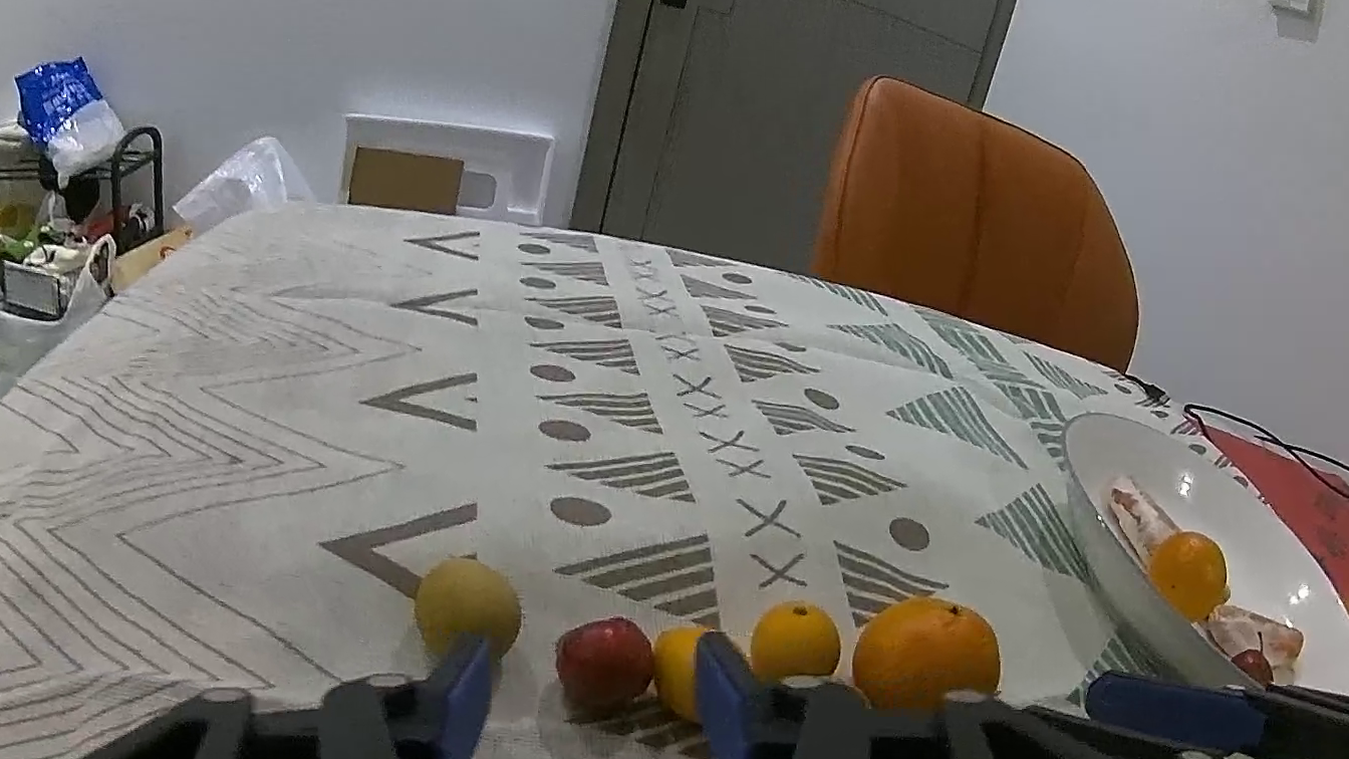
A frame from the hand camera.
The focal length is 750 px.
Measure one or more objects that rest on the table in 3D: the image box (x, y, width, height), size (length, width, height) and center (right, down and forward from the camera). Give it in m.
yellow fruit: [415, 558, 107, 100]; [0.025, 0.017, 0.018]; [-0.050, 0.057, 0.170] m

